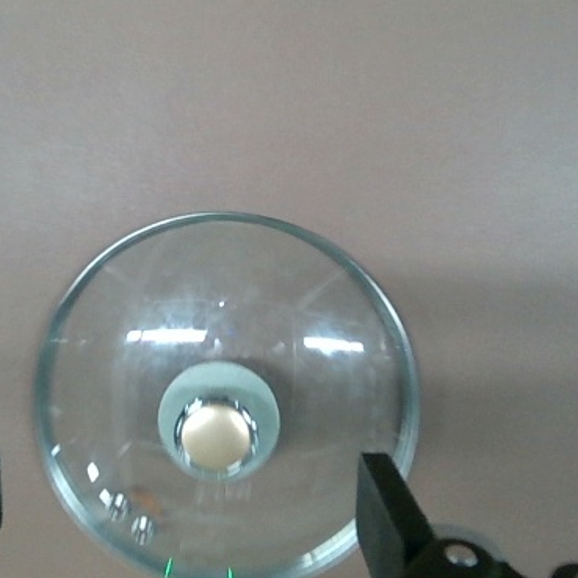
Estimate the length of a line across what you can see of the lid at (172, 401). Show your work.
Actual size ≈ 24.5 cm
Endpoints: (33, 401), (419, 401)
Apparent size = 419 − 33 = 386 px
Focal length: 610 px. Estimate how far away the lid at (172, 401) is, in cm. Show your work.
Distance from the camera = focal length × actual size ÷ apparent size = 610 × 24.5 ÷ 386 = 38.7 cm
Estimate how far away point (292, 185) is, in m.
0.376
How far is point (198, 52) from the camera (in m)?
0.374
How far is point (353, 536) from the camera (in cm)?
38.3
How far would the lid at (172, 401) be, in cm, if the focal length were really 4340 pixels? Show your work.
Distance from the camera = focal length × actual size ÷ apparent size = 4340 × 24.5 ÷ 386 = 275.5 cm
